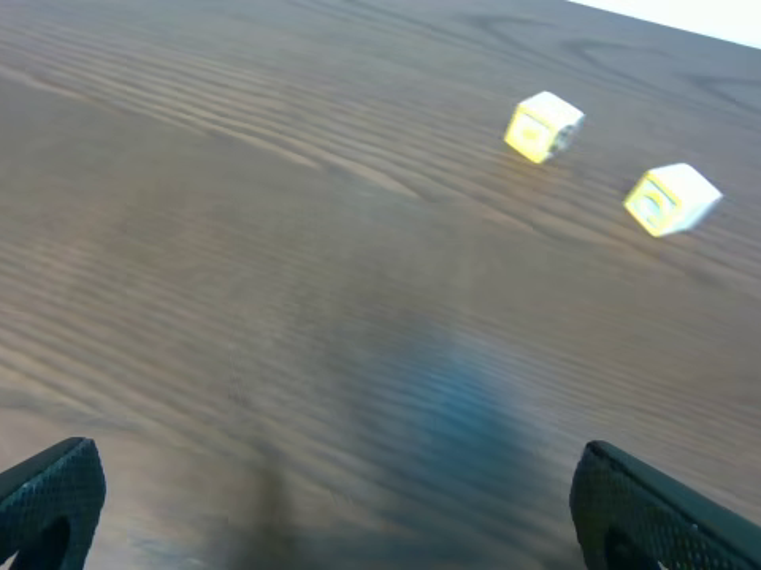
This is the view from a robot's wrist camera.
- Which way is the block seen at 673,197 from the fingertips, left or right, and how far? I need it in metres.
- 0.193 metres to the right
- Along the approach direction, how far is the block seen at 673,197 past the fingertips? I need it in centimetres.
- 21.3 centimetres
